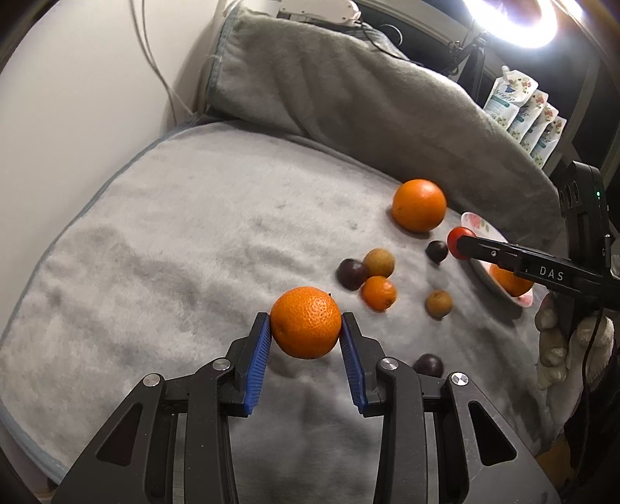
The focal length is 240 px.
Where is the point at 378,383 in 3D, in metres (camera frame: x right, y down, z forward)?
(0.025, 0.043, 0.070)

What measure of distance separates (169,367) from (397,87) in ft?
1.28

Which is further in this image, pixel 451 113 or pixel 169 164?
pixel 451 113

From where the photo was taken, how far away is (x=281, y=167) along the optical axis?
0.904 feet

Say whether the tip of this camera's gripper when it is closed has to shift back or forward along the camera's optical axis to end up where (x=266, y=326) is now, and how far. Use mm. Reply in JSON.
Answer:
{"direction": "back", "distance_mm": 23}

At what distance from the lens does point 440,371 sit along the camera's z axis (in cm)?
13.5

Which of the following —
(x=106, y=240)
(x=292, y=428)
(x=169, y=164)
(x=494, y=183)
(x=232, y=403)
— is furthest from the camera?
(x=494, y=183)

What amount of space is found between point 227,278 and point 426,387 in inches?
5.27

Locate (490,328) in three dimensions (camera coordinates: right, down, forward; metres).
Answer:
(0.211, 0.081, 0.202)

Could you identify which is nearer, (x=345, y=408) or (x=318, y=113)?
(x=345, y=408)

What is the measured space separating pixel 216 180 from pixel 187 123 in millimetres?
156

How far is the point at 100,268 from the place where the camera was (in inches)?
4.85

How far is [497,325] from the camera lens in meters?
0.21

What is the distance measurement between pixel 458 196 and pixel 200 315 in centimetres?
44.2

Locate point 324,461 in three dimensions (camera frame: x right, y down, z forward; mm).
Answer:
(10, 111, 95)

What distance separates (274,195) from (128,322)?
6.94 inches

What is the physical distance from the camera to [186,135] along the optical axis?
26.9cm

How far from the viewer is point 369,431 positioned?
0.11m

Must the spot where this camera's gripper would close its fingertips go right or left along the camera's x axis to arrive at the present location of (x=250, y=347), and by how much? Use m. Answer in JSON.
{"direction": "left", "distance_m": 0.021}

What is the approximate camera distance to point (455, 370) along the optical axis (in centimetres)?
15.6

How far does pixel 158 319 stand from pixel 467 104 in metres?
0.46

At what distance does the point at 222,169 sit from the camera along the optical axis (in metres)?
0.24

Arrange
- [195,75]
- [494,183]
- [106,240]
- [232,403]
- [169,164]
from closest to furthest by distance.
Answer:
[232,403], [106,240], [169,164], [195,75], [494,183]

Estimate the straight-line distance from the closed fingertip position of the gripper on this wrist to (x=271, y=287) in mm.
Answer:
41

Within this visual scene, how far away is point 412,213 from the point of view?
0.811 ft

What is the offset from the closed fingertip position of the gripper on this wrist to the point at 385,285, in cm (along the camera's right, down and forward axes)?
(6.2, -1.3, 4.3)
